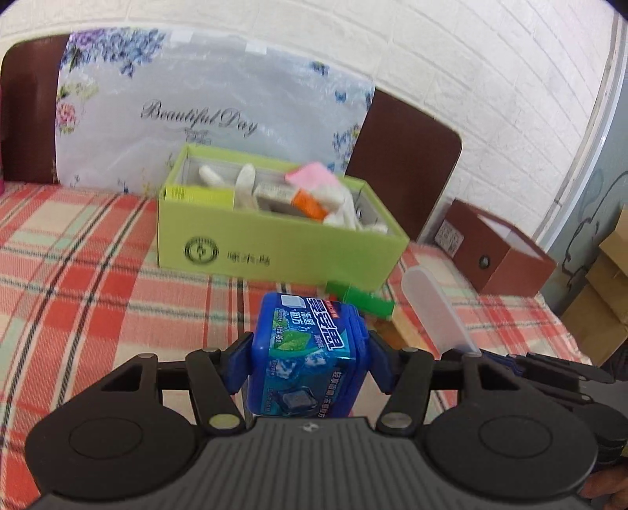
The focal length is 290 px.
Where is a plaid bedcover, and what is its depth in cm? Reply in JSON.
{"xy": [86, 296], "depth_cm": 21.9}
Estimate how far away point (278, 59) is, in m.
0.323
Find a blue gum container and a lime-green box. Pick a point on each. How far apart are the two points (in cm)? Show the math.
Blue gum container: pixel (310, 344), depth: about 12.4 cm
Lime-green box: pixel (199, 238), depth: about 26.9 cm
Offset in the image plane: about 12.3 cm
Depth offset = 26.9 - 12.4 = 14.5 cm
Total distance = sqrt(offset in the image plane^2 + depth offset^2) = sqrt(12.3^2 + 14.5^2) = 19.0 cm
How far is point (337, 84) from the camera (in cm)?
36.1
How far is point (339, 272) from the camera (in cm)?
33.8
